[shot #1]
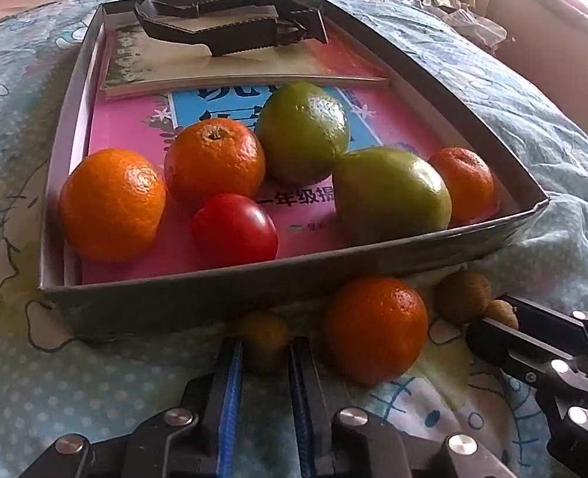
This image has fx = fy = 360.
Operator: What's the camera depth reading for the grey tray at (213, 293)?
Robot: About 10.4 cm.
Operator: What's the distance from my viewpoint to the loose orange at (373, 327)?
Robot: About 11.2 cm.
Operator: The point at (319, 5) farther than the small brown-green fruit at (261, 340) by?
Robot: About 20.7 cm.
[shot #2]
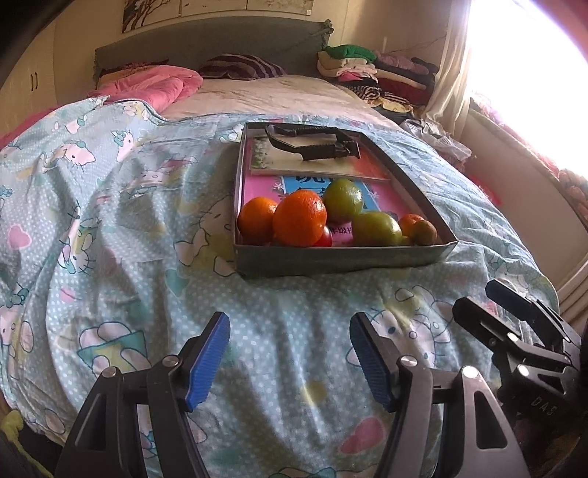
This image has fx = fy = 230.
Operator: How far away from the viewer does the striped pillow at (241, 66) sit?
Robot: About 105.7 cm.
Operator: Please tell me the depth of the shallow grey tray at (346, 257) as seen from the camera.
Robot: About 17.9 cm.
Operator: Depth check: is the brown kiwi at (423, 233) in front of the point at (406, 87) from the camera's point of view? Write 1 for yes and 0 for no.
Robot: 1
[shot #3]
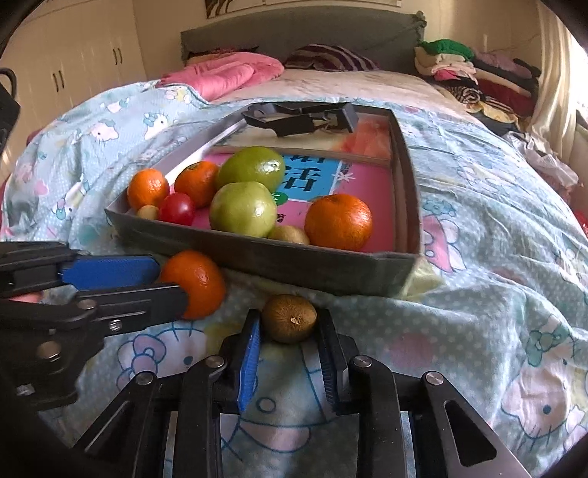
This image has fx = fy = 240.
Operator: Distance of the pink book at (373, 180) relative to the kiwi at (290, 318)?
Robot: About 14.7 cm.
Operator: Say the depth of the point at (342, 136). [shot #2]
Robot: About 33.3 cm.
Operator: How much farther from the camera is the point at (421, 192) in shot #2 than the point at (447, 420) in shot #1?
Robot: 13.5 cm.
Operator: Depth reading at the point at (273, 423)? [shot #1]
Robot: About 10.8 cm.
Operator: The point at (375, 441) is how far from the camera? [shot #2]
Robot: About 11.7 cm.
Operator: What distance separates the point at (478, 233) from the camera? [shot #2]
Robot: About 27.8 cm.
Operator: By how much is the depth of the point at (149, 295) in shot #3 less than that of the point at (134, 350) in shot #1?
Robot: 2.3 cm.
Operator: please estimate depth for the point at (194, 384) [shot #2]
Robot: About 6.5 cm.
